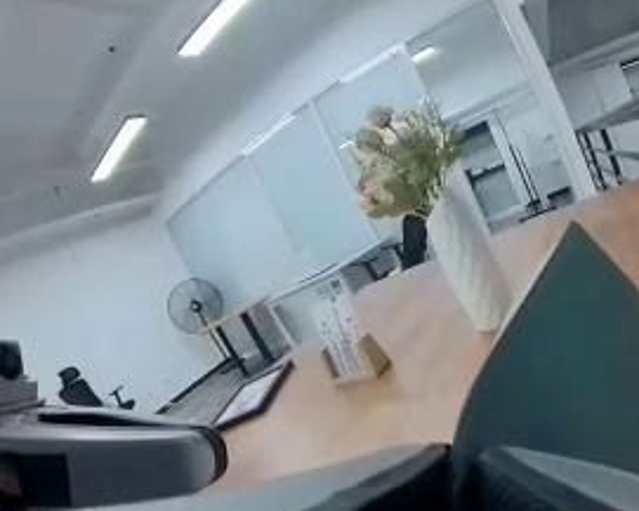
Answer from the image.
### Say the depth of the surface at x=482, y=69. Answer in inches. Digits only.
116.3

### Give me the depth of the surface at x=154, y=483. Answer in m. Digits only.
0.126

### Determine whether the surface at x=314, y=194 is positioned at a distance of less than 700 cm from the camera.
yes

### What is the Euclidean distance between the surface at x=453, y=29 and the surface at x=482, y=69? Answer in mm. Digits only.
468

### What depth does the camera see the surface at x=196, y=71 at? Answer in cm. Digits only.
400.0

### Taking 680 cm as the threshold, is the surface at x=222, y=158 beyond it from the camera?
no

